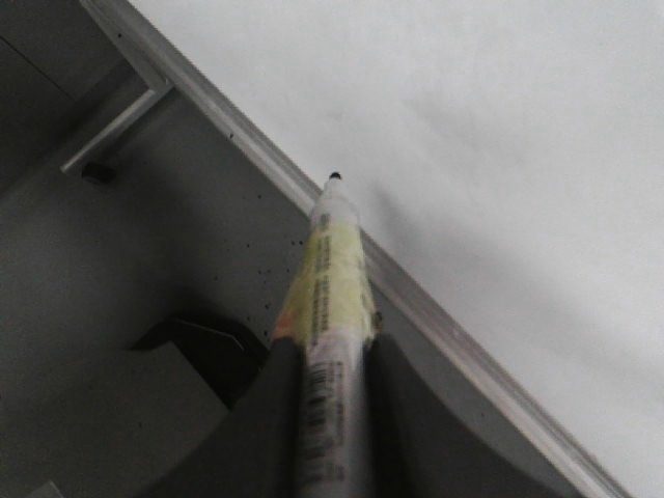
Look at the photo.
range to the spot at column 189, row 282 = 116.8 cm
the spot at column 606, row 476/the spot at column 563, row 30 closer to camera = The spot at column 563, row 30
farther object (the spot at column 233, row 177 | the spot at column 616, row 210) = The spot at column 233, row 177
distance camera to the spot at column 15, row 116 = 109.8 cm
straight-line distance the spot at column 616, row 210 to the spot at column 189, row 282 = 107.8 cm
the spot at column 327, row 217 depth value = 15.0 cm
